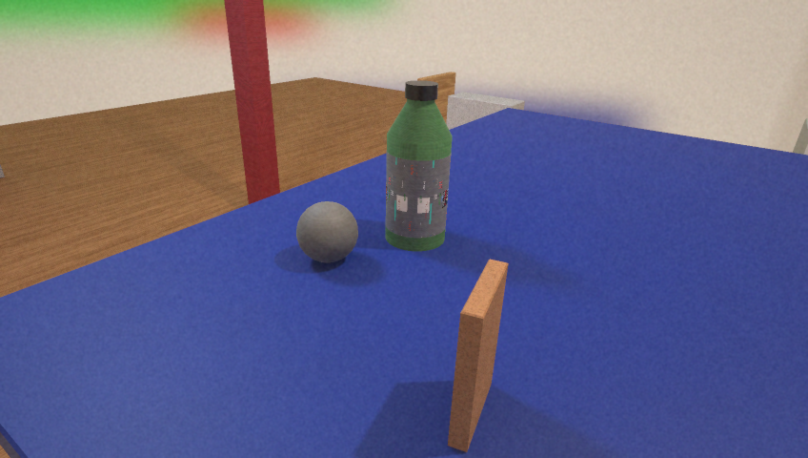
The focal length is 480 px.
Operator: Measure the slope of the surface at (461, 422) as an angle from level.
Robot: Roughly 90°
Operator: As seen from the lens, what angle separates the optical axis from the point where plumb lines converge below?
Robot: Roughly 64°
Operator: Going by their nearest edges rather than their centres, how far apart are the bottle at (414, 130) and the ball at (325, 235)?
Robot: Roughly 4 cm
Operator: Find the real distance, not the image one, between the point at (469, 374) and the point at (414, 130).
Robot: Roughly 25 cm
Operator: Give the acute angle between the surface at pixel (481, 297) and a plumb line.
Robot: Roughly 90°
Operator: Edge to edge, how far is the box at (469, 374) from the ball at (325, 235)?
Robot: Roughly 17 cm
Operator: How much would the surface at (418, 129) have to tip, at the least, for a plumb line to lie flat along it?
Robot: Roughly 30°
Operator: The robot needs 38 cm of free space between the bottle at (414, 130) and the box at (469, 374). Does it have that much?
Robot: No
